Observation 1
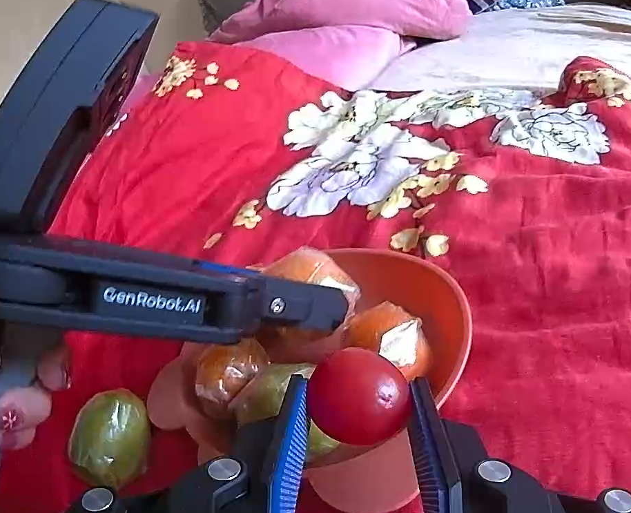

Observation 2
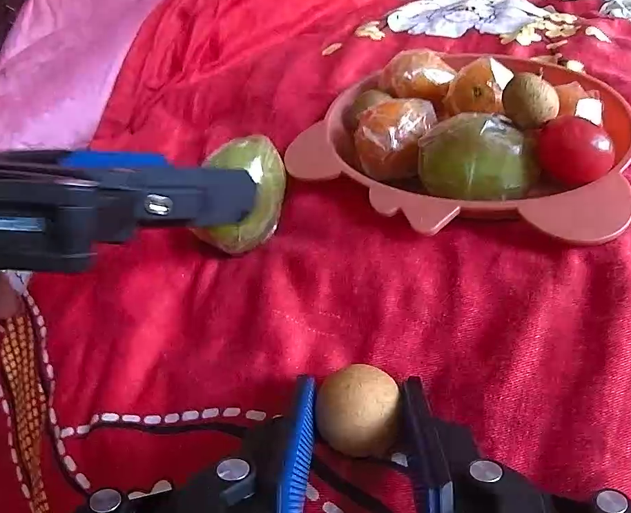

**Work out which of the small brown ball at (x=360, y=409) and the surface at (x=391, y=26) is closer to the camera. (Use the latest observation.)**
small brown ball at (x=360, y=409)

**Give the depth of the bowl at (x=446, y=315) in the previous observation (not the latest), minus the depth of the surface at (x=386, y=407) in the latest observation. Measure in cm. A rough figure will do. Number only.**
7

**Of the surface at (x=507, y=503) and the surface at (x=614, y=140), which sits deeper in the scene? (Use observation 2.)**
surface at (x=614, y=140)

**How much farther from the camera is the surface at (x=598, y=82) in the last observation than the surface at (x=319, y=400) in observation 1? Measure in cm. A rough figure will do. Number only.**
6

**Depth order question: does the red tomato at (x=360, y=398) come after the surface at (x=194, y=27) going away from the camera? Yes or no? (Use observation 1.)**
no

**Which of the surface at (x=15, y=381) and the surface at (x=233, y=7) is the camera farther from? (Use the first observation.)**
surface at (x=233, y=7)

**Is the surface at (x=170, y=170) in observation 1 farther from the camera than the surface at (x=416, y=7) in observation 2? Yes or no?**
yes

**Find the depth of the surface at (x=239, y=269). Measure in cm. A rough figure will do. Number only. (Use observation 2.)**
18

